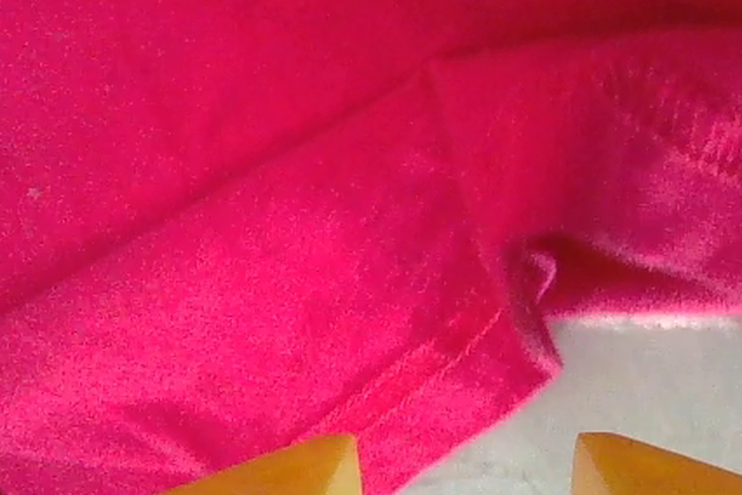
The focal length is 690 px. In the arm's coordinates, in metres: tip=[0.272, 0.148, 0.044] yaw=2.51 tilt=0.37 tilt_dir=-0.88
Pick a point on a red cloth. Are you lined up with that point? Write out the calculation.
Red cloth: at (246, 199)
Where the gripper would land: (526, 351)
Gap right in the picture ≈ -0.055 m
Gap up in the picture ≈ 0.021 m
Picture right, in the arm's axes = (cos(yaw), sin(yaw)) = (cos(2.51), sin(2.51)) = (-0.807, 0.590)
Picture up, in the arm's axes = (-sin(yaw), cos(yaw)) = (-0.590, -0.807)
Move = gap right × picture right + gap up × picture up = -0.055 × (-0.807, 0.590) + 0.021 × (-0.590, -0.807) = (0.032, -0.049) m
Target = tip + move = (0.272, 0.148) + (0.032, -0.049) = (0.304, 0.099) m
Distance to move = √(0.032² + (-0.049)²) = 0.059 m
Lined up (within 0.02 m)? 0.059 ≥ 0.02, so no
